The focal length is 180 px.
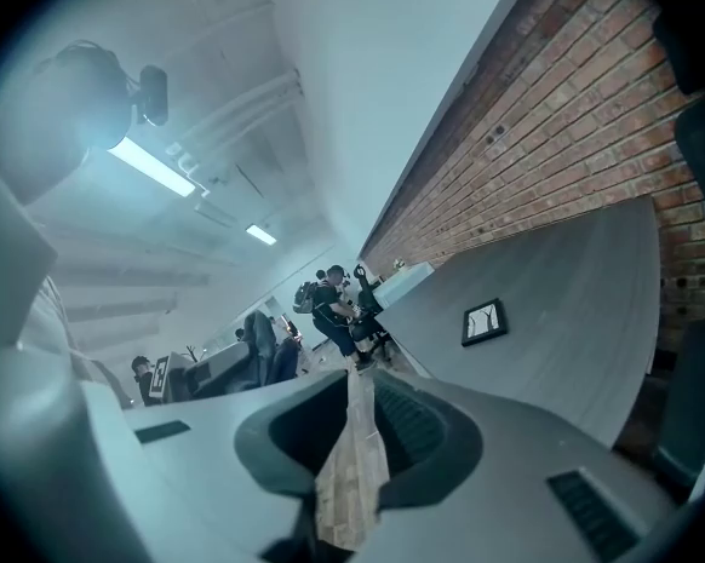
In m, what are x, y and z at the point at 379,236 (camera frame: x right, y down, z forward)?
(0.399, -0.660, 2.629)

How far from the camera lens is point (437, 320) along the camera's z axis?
0.615 m

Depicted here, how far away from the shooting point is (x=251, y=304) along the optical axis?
4398 mm

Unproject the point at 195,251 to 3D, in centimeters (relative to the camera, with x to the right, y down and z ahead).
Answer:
(-311.4, -60.0, 298.6)

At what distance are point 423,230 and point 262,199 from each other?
2.600m

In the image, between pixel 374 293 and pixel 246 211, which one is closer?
pixel 374 293

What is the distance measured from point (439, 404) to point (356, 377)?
253.9 cm

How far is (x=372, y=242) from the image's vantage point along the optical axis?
3.107 m

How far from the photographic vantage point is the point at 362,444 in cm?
117.7

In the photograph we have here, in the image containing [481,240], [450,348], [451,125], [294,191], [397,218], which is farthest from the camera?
[294,191]

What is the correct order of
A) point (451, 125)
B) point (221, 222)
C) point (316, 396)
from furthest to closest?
point (221, 222) > point (451, 125) > point (316, 396)

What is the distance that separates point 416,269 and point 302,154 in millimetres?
2396

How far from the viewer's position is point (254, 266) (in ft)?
15.156

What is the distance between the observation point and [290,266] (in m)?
4.726

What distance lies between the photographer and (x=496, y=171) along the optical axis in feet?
2.077

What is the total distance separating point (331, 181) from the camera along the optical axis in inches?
94.36

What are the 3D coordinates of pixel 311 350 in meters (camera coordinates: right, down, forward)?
(-1.138, 1.930, 4.890)

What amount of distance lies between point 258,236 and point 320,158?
6.945ft

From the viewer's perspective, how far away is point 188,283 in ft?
12.034

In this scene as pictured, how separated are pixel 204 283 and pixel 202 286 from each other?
7.5cm

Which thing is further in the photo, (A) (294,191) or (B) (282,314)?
(B) (282,314)

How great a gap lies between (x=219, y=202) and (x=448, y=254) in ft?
9.540

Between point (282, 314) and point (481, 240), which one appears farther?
point (282, 314)
